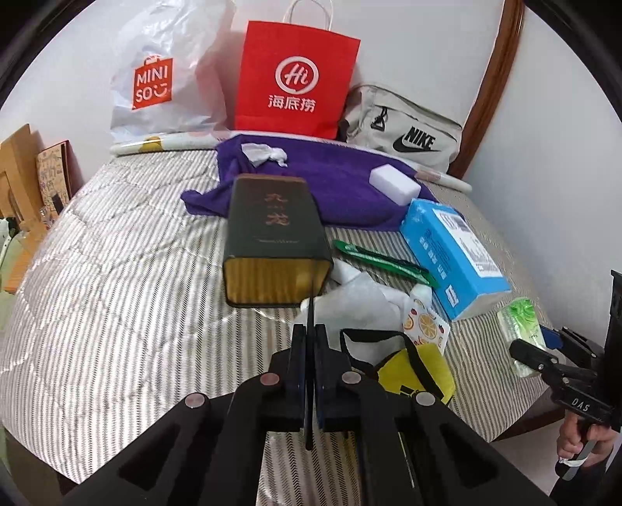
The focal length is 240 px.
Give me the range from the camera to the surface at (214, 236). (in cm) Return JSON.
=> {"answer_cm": 24.6}
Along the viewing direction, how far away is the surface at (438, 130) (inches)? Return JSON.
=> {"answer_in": 18.5}
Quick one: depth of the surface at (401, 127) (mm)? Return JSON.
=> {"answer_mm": 448}
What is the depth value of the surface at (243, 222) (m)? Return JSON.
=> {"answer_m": 0.175}
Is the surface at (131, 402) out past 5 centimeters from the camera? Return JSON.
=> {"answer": true}
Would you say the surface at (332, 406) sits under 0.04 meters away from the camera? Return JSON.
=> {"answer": false}
